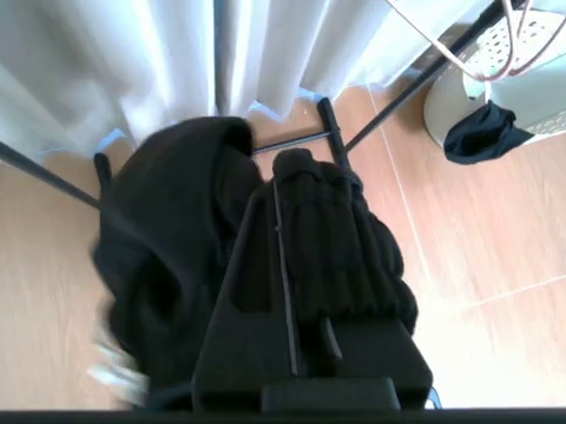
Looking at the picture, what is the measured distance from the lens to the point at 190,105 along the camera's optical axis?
106.7 cm

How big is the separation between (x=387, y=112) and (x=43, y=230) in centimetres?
106.3

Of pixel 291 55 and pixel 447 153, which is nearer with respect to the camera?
pixel 291 55

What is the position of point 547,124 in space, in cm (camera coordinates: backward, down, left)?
(-125.7, -27.6, -82.7)

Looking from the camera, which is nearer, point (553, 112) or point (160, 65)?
point (160, 65)

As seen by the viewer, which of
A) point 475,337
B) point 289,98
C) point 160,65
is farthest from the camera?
point 475,337

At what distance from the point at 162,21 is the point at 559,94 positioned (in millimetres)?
1212

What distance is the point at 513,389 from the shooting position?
132.3cm

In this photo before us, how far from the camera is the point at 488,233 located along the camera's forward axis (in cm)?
138.2

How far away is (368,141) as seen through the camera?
136.5 centimetres

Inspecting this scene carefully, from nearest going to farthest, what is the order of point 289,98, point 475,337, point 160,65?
point 160,65
point 289,98
point 475,337

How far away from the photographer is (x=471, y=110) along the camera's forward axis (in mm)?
1094

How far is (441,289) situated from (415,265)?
118 mm

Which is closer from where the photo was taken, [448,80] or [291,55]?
[291,55]

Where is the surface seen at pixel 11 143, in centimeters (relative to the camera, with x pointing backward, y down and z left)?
(-105.1, -19.7, 77.2)

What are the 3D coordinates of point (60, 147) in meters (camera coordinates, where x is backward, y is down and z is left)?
(-1.195, -0.206, 0.711)

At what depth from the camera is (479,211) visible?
138.8 centimetres

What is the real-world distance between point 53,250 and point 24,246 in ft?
0.295

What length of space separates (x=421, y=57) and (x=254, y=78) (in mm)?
620

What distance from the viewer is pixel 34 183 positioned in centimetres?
118.3

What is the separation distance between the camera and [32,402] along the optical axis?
1.088m

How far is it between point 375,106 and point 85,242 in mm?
1074

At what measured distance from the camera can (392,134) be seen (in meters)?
1.383
